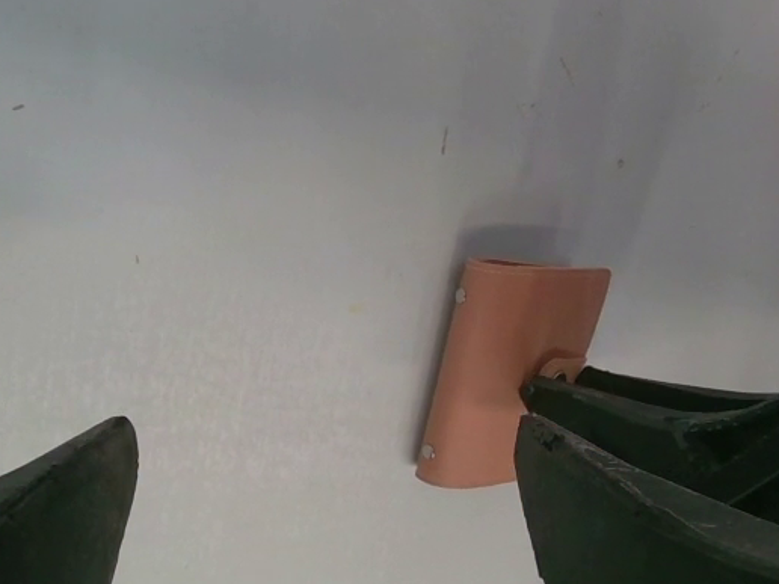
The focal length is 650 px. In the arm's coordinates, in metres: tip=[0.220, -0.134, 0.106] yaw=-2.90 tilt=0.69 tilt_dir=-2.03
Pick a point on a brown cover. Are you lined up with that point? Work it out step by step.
Brown cover: at (526, 317)
Spot straight below the gripper: (194, 314)
Offset right in the picture ≈ 0.137 m
Offset up in the picture ≈ -0.016 m
Picture right, in the arm's axes = (cos(yaw), sin(yaw)) = (cos(-2.90), sin(-2.90)) = (-0.971, -0.239)
Picture up, in the arm's axes = (-sin(yaw), cos(yaw)) = (0.239, -0.971)
Move = offset right * picture right + offset up * picture up = 0.137 * (-0.971, -0.239) + (-0.016) * (0.239, -0.971) = (-0.137, -0.017) m
New position = tip + move = (0.220, -0.134) + (-0.137, -0.017) = (0.083, -0.151) m
Length of the move = sqrt((-0.137)^2 + (-0.017)^2) = 0.138 m
Lined up (within 0.02 m)? 0.138 >= 0.02, so no
